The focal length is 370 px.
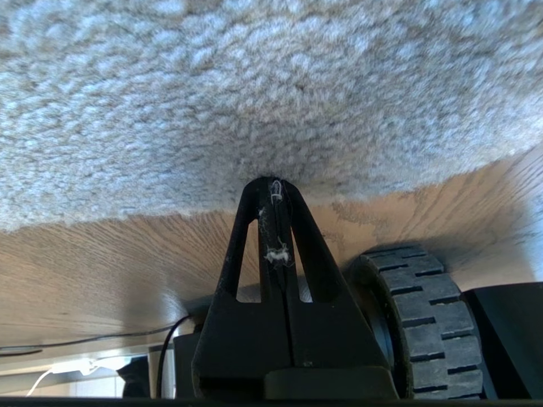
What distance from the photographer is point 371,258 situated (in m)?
0.30

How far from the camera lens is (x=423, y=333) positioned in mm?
255

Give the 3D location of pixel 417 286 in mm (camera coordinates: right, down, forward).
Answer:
(106, 61, 277)

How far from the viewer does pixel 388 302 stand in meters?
0.28

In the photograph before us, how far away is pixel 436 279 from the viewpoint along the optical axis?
28.1cm

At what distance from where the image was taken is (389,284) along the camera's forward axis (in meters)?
0.28

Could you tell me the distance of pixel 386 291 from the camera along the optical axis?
0.28 m

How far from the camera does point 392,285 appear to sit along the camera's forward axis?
27.8 cm

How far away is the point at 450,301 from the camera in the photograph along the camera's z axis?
10.59 inches

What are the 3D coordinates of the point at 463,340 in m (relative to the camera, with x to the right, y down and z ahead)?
(0.127, 0.092, 0.253)
